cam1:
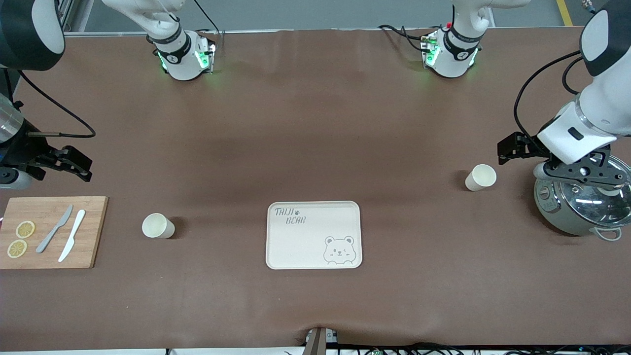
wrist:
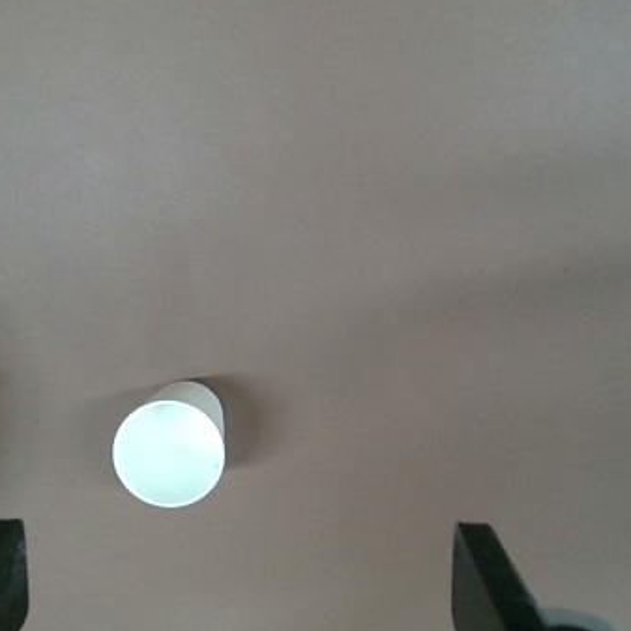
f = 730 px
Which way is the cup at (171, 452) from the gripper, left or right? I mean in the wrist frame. Left
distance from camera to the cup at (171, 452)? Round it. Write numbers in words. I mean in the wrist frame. Forty-seven centimetres
